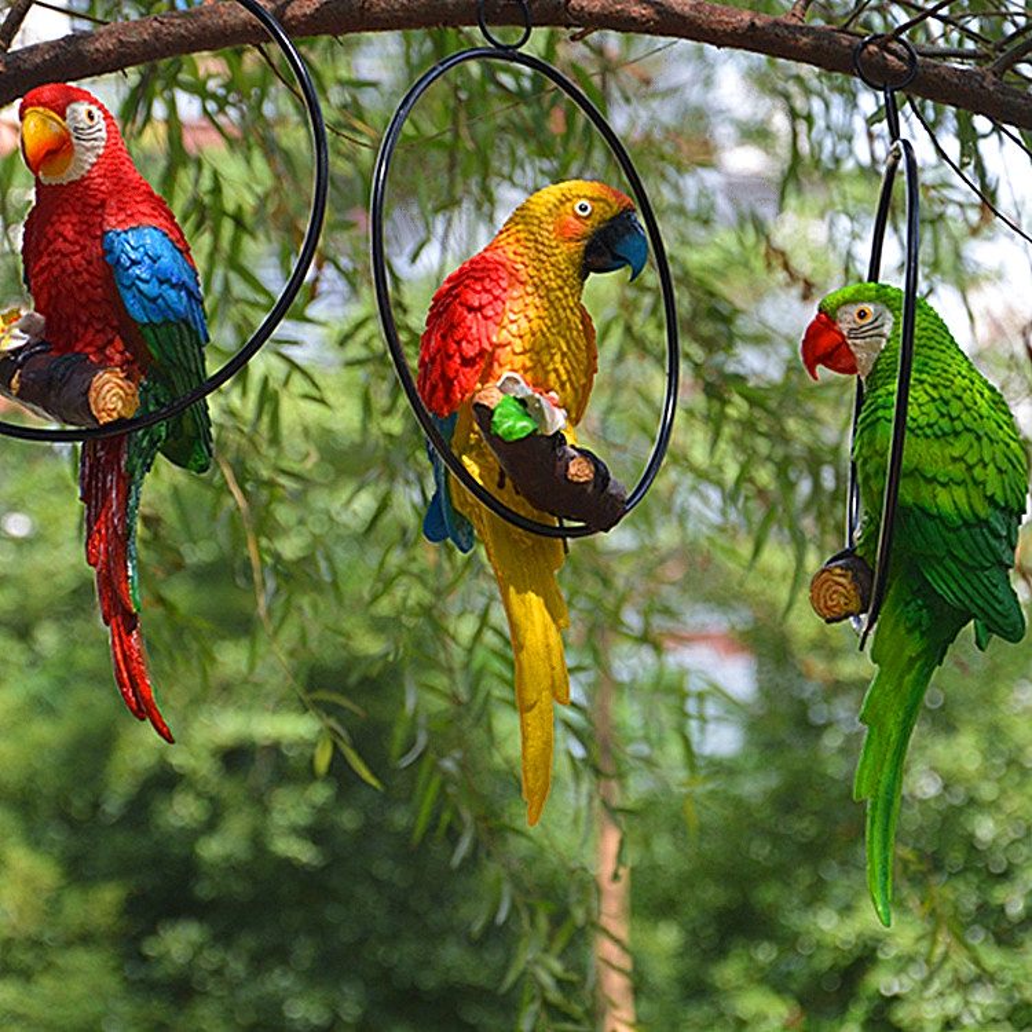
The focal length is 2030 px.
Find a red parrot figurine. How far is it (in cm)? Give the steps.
Position in the image: (119, 325)
Edges: (86, 94), (168, 738)
Size in pixels = √((168 - 86)² + (738 - 94)²) = 649 px
Real size ≈ 30.6 cm
Depth = focal length · real size / size in pixels = 2030 · 30.6 / 649 = 95.7 cm
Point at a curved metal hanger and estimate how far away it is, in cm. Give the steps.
Position in the image: (904, 329)
Edges: (863, 643), (900, 40)
Size in pixels = √((900 - 863)² + (643 - 40)²) = 604 px
Real size ≈ 27.4 cm
Depth = focal length · real size / size in pixels = 2030 · 27.4 / 604 = 92.1 cm
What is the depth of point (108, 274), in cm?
95.5
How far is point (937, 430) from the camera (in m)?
0.981
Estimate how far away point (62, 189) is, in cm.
96.6
